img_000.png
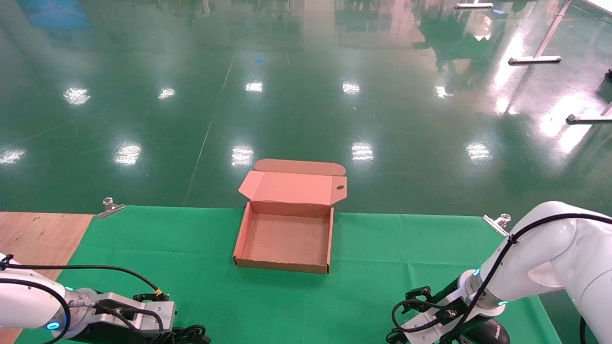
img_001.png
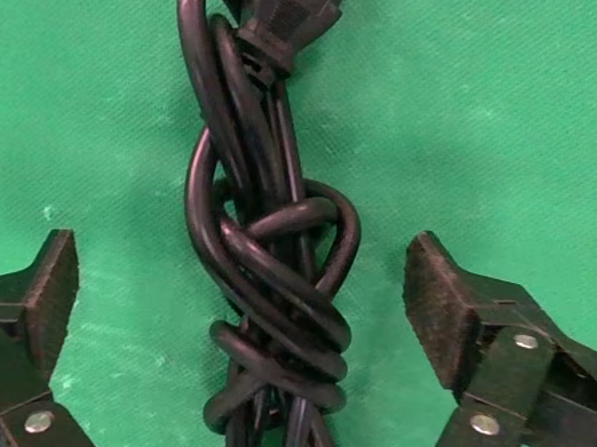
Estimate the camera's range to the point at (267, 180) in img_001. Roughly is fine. 13 centimeters.
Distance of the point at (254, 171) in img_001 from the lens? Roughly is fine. 13 centimeters.
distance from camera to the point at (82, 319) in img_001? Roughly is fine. 16 centimeters.
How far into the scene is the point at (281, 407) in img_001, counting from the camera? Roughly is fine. 16 centimeters.
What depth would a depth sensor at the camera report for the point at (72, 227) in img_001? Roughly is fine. 15 centimeters.
